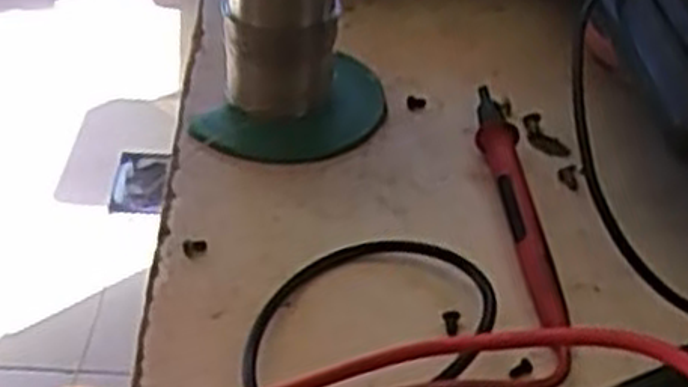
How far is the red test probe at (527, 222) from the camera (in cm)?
30.7
